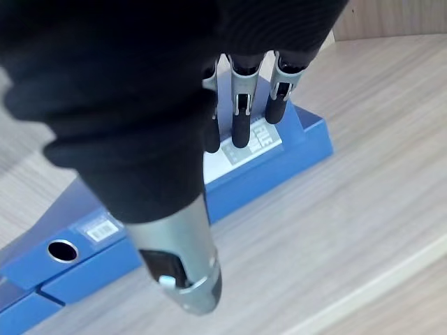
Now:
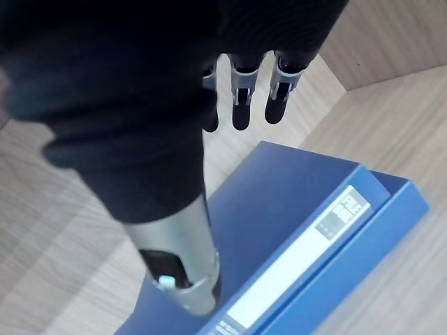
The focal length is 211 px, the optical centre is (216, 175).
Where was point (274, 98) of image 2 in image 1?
on the gripper
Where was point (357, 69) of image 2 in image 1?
[351, 17]
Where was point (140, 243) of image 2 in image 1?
on the gripper
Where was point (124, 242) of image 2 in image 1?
hidden
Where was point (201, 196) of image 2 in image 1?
on the gripper
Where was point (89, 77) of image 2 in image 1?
on the gripper
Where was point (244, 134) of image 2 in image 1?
hidden
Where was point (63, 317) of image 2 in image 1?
out of view
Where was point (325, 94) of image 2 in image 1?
hidden
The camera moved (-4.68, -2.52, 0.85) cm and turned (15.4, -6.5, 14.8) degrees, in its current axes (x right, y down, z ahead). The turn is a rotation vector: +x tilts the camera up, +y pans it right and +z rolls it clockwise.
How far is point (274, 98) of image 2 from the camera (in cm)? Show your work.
Match in image 1: it moves with the camera, so can't triangulate
Depth by eye ≈ 15.1 cm
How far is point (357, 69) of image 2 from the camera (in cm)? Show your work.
Match in image 1: (351, 17)
Lens distortion: small
With the camera's turn undone = (351, 17) rotated by (-15.4, 6.5, -14.8) degrees = (326, 58)
Disparity in x = 326 - 357 = -31 px
Pixels from centre = 326 - 216 = 110 px
Depth = (focal length × move right - pixels from centre × move ahead) / disparity = (211 × (-4.68) - 110 × 0.85) / (-31) = (-987.48 - 93.5) / (-31) = -1080.98 / (-31) = 34.9 cm
